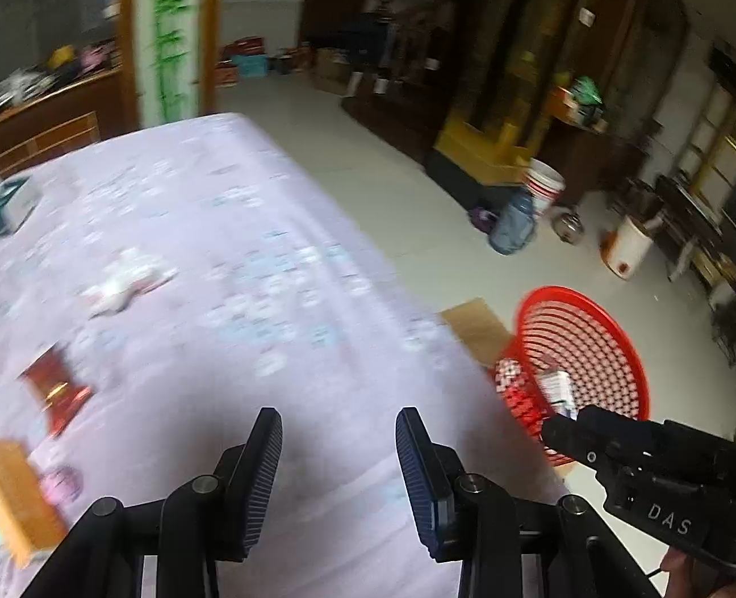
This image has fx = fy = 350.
The surface at 275,125 appears at a camera distance of 2.43 m.
In the real scene, the surface at 275,125 and the surface at 429,205 are separated by 1.41 m, point to point.
From the lens, the surface at 429,205 is about 1.99 m away.
Along the camera's viewing axis, the surface at 558,170 is 2.15 m out.
The depth of the surface at 293,28 is 3.53 m.
The camera is separated from the surface at 277,519 by 0.19 m.
